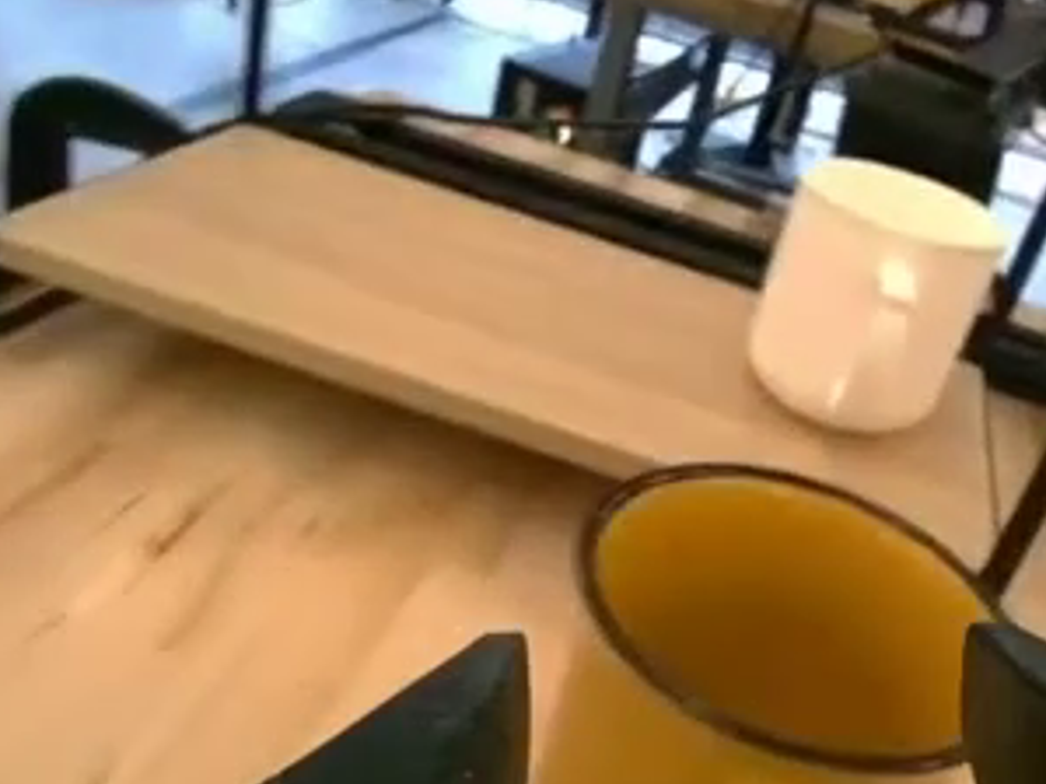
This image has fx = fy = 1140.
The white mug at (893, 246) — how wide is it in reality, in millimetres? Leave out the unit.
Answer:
80
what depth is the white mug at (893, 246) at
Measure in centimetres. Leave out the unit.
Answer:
40.8
